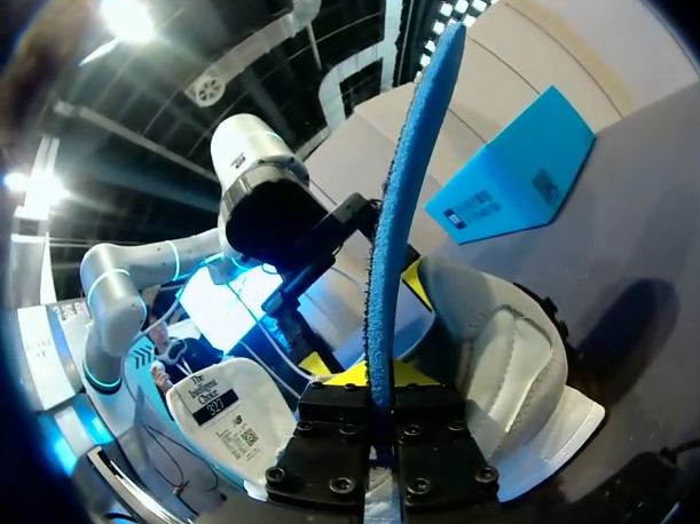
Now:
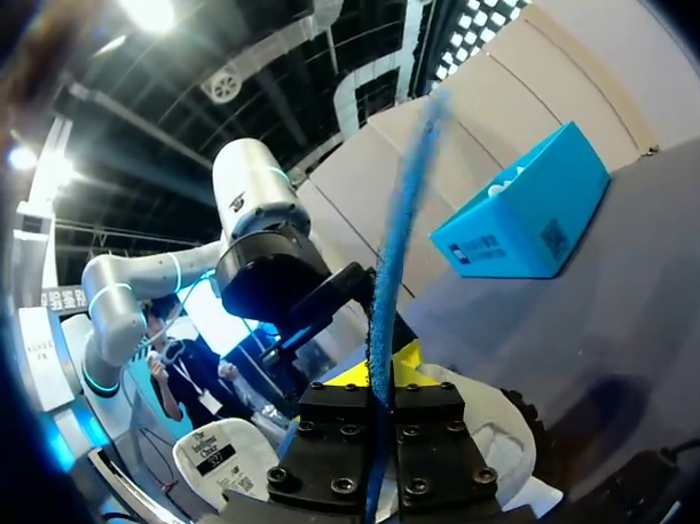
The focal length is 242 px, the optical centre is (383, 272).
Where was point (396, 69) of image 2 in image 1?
[380, 60]
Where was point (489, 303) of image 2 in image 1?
[490, 258]
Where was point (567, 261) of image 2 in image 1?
[561, 208]
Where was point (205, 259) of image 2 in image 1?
[203, 245]
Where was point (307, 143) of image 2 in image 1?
[295, 140]
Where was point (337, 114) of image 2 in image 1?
[323, 109]
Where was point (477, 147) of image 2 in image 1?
[464, 128]
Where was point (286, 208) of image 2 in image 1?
[287, 161]
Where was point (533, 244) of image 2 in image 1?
[525, 191]
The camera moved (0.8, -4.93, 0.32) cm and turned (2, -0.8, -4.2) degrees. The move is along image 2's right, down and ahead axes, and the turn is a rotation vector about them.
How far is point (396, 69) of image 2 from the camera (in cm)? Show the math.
In image 1: (380, 60)
Lens distortion: too large to triangulate
Depth ≈ 393.4 cm
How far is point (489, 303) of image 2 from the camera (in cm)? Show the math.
In image 1: (490, 258)
Lens distortion: too large to triangulate
Depth ≈ 37.8 cm
